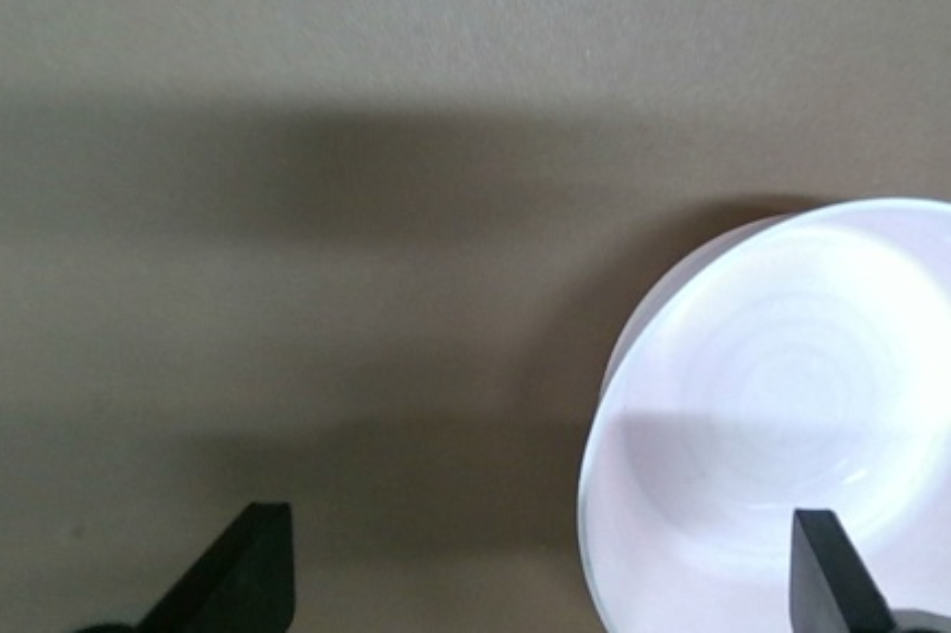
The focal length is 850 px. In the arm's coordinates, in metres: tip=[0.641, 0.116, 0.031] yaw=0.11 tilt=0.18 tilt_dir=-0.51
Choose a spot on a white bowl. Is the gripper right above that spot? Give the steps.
White bowl: pixel (895, 364)
Spot straight below the gripper: (528, 425)
Gap right in the picture: about 0.093 m
Gap up in the picture: about 0.009 m
Picture right, in the arm's axes = (cos(yaw), sin(yaw)) = (cos(0.11), sin(0.11)) = (0.994, 0.110)
Picture up, in the arm's axes = (-sin(yaw), cos(yaw)) = (-0.110, 0.994)
Move = gap right * picture right + gap up * picture up = 0.093 * (0.994, 0.110) + 0.009 * (-0.110, 0.994) = (0.091, 0.019) m
Target = tip + move = (0.641, 0.116) + (0.091, 0.019) = (0.732, 0.135) m
Distance to move = sqrt(0.091^2 + 0.019^2) = 0.093 m
Lined up (within 0.02 m)? 0.093 >= 0.02, so no
